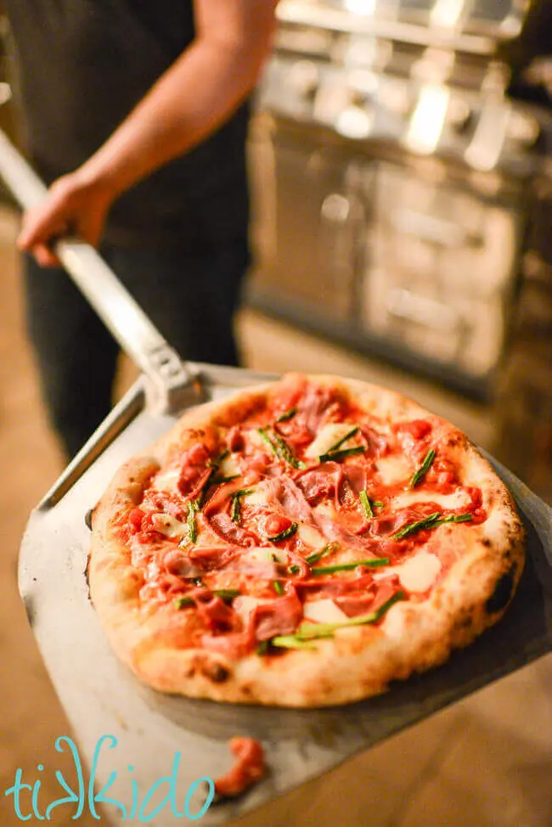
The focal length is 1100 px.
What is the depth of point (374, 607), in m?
0.731
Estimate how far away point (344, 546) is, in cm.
77.3
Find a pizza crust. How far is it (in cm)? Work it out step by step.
Location: (347, 648)
Edge pixels: (92, 600), (521, 566)
Span in the image = sqrt((521 - 92)**2 + (600 - 566)**2) = 430 px
Actual span ~ 28.3 cm
Depth = focal length * actual span / span in the image = 1100 * 28.3 / 430 = 72.4 cm
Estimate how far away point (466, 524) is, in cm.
77.9
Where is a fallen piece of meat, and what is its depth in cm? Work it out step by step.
Location: (242, 767)
Edge pixels: (227, 797), (256, 740)
Span in the image = sqrt((256 - 227)**2 + (797 - 740)**2) = 64 px
Actual span ~ 3.9 cm
Depth = focal length * actual span / span in the image = 1100 * 3.9 / 64 = 67.0 cm
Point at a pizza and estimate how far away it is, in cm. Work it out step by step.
Location: (302, 547)
Edge pixels: (92, 577), (516, 516)
Span in the image = sqrt((516 - 92)**2 + (577 - 516)**2) = 428 px
Actual span ~ 30.2 cm
Depth = focal length * actual span / span in the image = 1100 * 30.2 / 428 = 77.6 cm
